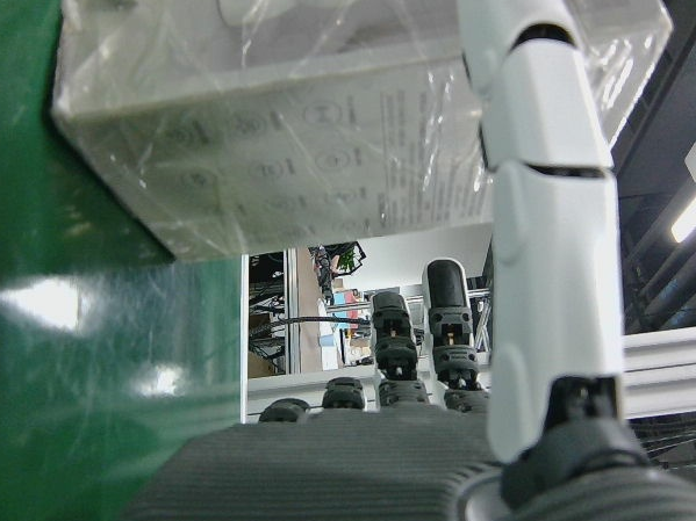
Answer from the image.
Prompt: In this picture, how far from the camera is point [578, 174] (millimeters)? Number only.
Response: 75

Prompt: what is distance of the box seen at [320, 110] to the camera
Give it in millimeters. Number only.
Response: 129

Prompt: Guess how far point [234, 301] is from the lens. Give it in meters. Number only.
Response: 0.323

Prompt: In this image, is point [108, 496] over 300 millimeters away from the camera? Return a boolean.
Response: False

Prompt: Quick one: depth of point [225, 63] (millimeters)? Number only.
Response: 123

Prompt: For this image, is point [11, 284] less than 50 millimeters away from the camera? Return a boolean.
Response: False

